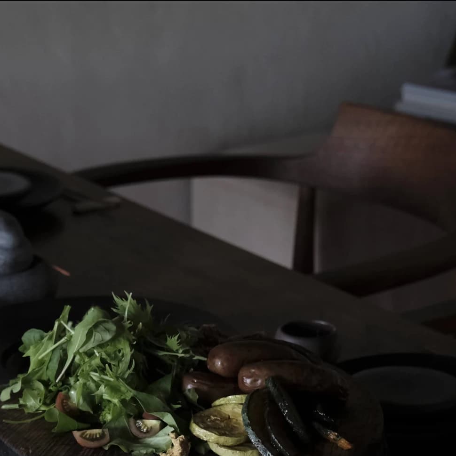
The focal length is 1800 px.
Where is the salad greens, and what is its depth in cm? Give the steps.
Location: (108, 373)
Endpoints: (12, 379), (201, 359)
Size in pixels = √((201 − 12)² + (379 − 359)²) = 190 px
Real size ≈ 19.8 cm
Depth = focal length × real size / size in pixels = 1800 × 19.8 / 190 = 187.6 cm
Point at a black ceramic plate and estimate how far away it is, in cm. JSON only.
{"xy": [8, 325], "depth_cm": 225.3}
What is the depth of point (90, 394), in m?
1.862
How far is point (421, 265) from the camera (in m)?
2.757
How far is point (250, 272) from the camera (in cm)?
254.0
